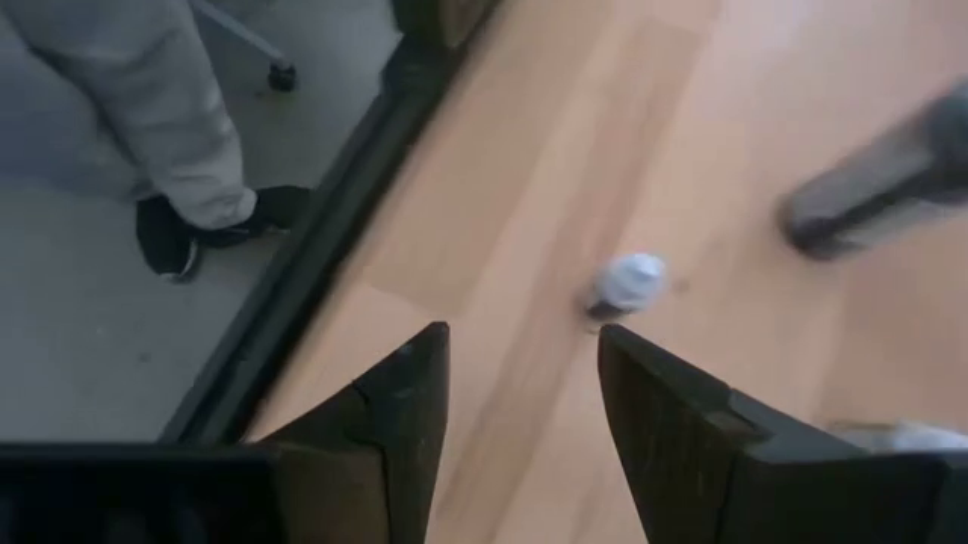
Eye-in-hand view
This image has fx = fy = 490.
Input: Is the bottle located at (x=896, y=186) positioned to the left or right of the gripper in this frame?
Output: right
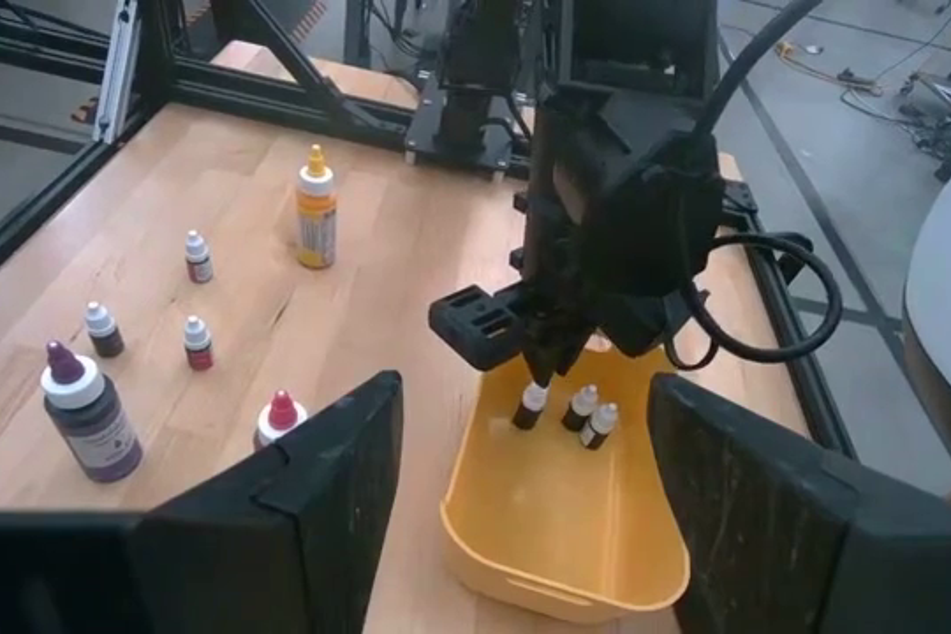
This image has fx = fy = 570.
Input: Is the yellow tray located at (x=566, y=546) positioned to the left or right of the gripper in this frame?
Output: right
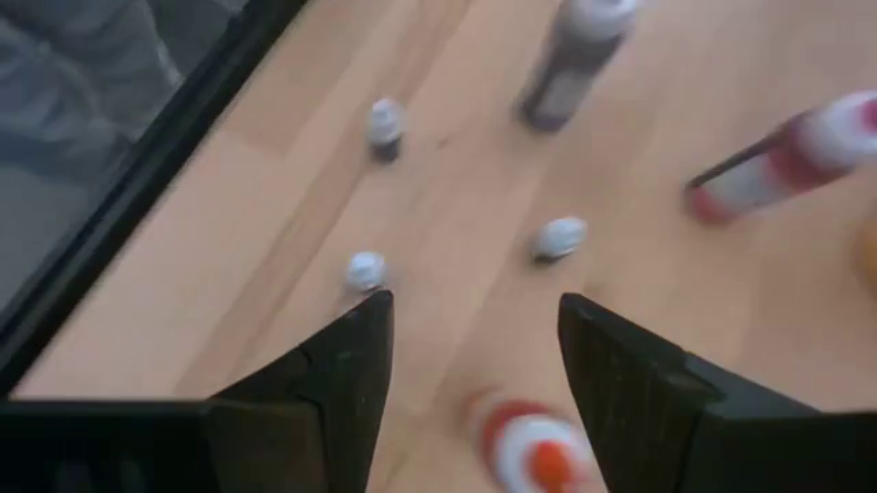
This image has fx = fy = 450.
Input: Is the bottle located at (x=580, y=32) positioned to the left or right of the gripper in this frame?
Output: right
